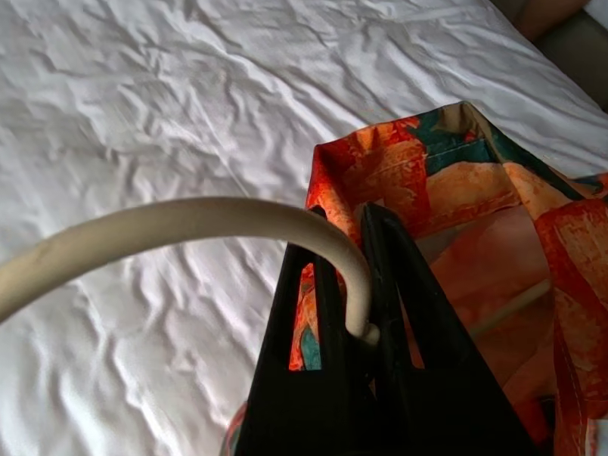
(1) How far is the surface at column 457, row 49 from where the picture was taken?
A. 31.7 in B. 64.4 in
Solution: A. 31.7 in
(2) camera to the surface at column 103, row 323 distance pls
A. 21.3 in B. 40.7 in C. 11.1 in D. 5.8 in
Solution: A. 21.3 in
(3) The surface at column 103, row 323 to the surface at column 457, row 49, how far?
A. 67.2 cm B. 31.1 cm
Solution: A. 67.2 cm
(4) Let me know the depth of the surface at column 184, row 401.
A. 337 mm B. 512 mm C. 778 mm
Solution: B. 512 mm
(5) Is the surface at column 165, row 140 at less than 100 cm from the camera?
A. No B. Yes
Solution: B. Yes
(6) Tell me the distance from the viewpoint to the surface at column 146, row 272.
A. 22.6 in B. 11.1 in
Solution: A. 22.6 in
